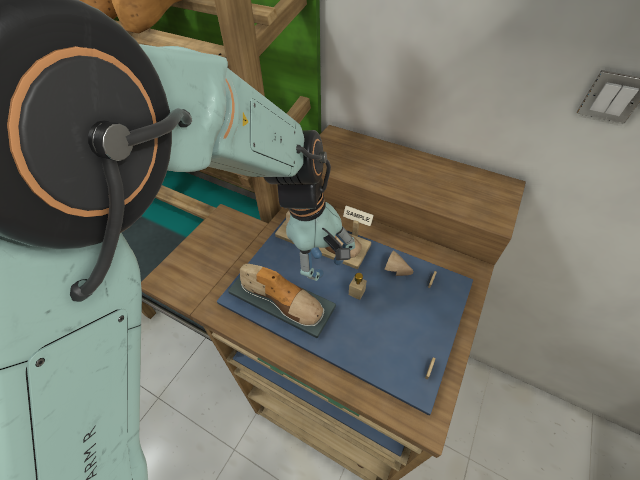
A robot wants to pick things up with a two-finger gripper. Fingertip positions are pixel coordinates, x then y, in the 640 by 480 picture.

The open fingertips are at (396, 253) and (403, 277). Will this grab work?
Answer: Yes

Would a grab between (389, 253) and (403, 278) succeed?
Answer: Yes

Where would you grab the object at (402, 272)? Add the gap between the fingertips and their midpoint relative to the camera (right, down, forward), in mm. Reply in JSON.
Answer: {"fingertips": [[385, 279], [406, 256]], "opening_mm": 86, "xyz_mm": [174, 63, 808]}

